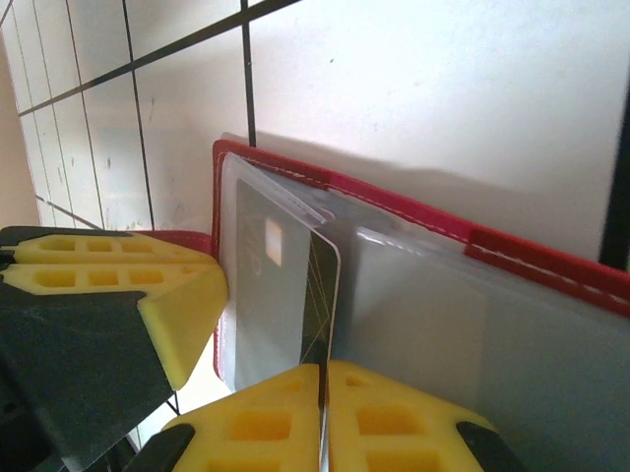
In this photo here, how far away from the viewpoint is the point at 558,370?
61 mm

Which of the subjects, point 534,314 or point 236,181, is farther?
point 236,181

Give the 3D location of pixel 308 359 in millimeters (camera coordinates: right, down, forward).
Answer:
(-2, 32, 104)

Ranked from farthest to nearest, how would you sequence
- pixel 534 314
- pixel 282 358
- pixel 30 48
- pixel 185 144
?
1. pixel 30 48
2. pixel 185 144
3. pixel 282 358
4. pixel 534 314

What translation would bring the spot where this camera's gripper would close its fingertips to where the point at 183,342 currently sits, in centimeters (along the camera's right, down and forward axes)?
(-4.2, -0.3, 2.5)

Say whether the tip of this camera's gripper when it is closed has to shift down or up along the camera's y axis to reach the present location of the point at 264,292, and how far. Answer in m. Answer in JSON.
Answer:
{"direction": "up", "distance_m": 0.018}

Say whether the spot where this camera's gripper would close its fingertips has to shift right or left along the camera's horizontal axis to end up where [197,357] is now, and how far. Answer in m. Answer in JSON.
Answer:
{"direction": "left", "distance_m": 0.040}

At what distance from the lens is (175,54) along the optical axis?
155 millimetres

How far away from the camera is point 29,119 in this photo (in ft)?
1.44

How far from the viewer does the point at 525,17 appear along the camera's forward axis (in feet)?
0.21

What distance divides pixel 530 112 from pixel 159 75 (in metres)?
0.15

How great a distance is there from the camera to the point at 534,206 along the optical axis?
0.07 meters

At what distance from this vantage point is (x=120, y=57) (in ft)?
0.65

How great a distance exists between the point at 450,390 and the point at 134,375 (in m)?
0.09

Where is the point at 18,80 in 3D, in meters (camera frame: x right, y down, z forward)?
(-0.338, -0.182, 0.438)

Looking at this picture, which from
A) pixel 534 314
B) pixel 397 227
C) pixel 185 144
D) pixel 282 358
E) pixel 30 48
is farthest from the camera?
pixel 30 48

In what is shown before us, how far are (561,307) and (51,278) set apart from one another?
12.3 centimetres

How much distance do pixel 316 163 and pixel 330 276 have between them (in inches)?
1.32

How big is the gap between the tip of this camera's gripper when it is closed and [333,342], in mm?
11

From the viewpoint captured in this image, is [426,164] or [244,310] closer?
[426,164]

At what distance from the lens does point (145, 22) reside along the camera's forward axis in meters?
0.17

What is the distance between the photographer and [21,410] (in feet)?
0.34

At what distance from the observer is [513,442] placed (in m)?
0.07

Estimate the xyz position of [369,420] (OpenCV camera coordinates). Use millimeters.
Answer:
(10, 33, 70)

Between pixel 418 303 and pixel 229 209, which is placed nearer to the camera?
pixel 418 303

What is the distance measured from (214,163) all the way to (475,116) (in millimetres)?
100
